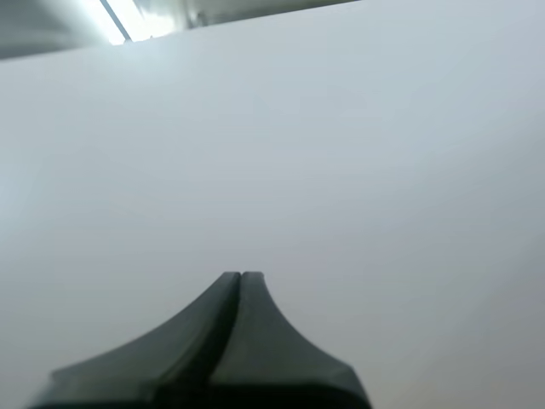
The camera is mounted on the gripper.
Distance, point (98,89) to point (40,259), in millimetres? No need to be exact.
Answer: The distance of point (98,89) from point (40,259) is about 302 mm.
Estimate the camera's range to point (40,259). Report lengths in millimetres. No need to be exact.
Answer: Along the camera's viewing axis, point (40,259) is 515 mm out.
Which is further into the scene, point (522,221) or point (185,86)?
Answer: Comparing point (522,221) with point (185,86), the object at greater depth is point (185,86).
Could you estimate how far point (498,304) is from the camera, in millimetres? No need to be exact.
Answer: Point (498,304) appears at a camera distance of 448 mm.
i need the depth for point (419,227)
Report lengths in millimetres. No need to be exact.
Answer: The depth of point (419,227) is 481 mm.
depth of point (416,255)
Report lengths in millimetres. No need to be exact.
Answer: From the lens, point (416,255) is about 473 mm away.
Tell me the distance from the viewpoint to point (98,89). Report lengths in millimetres. No need to be exact.
Answer: From where the picture was taken, point (98,89) is about 578 mm away.
how far point (416,255) from point (185,86)
Report lengths in millimetres. No need to be exact.
Answer: The straight-line distance between point (416,255) and point (185,86) is 461 mm.
